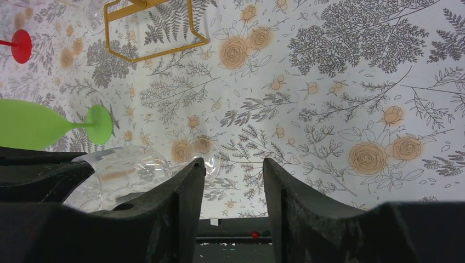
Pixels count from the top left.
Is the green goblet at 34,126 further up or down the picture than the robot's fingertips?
up
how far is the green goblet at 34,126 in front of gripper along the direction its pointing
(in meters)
0.132 m
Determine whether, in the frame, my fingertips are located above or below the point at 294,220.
above
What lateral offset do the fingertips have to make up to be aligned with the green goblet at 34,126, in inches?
left 10.8 in
